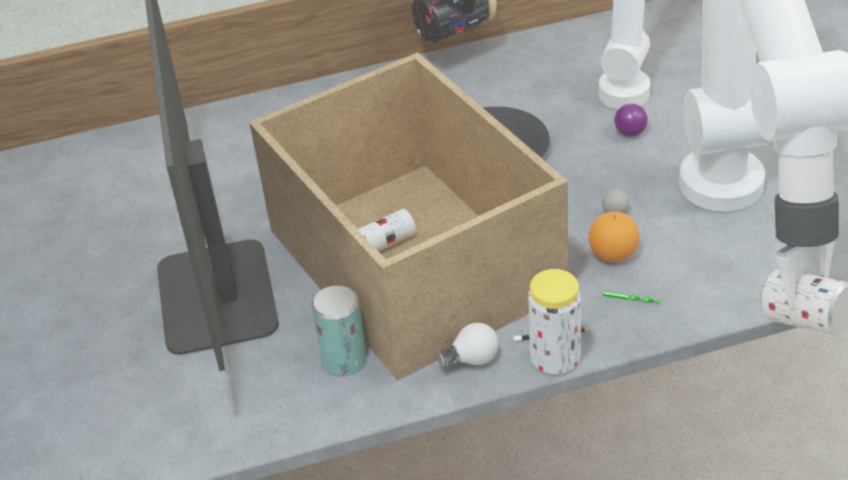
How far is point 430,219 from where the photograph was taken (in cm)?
217.3

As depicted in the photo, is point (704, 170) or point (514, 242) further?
point (704, 170)

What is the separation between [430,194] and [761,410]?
1.158 m

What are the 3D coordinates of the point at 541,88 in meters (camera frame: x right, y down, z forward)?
(0.211, -0.272, 2.421)

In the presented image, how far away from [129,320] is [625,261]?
2.501 feet

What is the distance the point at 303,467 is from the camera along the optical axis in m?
2.968

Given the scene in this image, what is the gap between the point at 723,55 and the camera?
1996mm

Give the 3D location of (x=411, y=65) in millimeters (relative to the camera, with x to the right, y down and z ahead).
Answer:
(-20, -276, 2136)

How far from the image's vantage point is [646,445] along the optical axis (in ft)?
9.653

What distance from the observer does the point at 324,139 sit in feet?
6.967

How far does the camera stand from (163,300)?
2068mm

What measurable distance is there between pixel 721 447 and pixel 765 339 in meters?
0.348

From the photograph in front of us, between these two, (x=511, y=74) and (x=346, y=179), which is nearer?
(x=346, y=179)

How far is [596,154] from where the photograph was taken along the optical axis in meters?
2.270

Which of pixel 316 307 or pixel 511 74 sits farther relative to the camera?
pixel 511 74

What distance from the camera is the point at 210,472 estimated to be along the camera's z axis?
1.824m

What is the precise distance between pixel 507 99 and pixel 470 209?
0.307 meters
